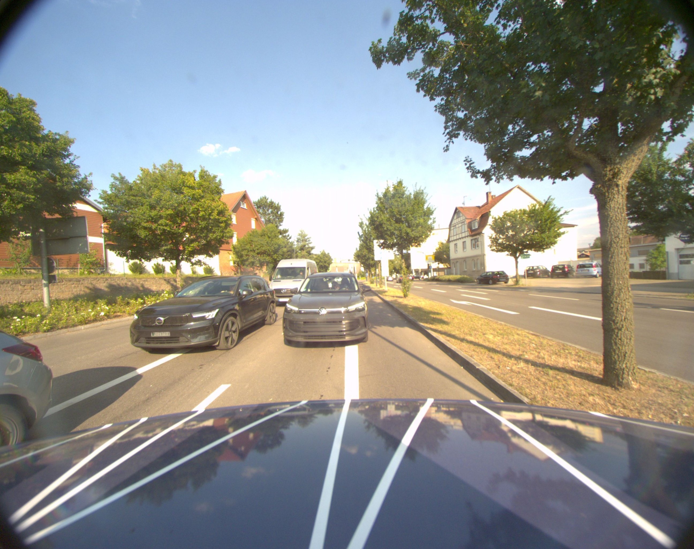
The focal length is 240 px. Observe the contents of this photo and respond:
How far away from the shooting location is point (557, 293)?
1581 cm

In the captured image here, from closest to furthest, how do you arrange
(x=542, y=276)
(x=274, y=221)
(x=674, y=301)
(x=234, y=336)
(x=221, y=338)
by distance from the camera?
(x=221, y=338), (x=234, y=336), (x=674, y=301), (x=542, y=276), (x=274, y=221)

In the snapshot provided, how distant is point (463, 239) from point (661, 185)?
27.8 m

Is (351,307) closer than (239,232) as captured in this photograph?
Yes

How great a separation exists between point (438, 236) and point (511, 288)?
55.2 metres

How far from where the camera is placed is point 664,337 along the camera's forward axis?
559 cm

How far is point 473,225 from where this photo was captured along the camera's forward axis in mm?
35785

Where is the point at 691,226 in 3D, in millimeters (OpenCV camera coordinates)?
(14689, -2169, 10419)

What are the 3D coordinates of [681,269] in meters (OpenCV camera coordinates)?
(29.12, -0.65, 21.31)

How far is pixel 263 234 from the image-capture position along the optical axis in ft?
81.4

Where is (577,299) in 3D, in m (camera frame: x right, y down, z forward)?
(11.90, 1.14, 12.62)

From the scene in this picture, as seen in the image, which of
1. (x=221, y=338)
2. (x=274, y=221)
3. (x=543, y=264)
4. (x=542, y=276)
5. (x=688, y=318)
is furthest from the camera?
(x=274, y=221)

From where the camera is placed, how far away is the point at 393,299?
14042mm

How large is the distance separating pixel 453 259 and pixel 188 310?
43.2 meters

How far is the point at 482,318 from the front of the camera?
8.39 meters

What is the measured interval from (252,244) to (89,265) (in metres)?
12.2

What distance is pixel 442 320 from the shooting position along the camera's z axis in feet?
25.3

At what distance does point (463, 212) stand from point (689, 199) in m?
27.6

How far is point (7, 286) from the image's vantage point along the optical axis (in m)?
13.7

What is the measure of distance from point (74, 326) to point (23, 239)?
4.32 m

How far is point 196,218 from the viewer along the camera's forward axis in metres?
15.1

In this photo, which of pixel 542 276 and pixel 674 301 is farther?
pixel 542 276

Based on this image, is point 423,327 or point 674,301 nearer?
point 423,327
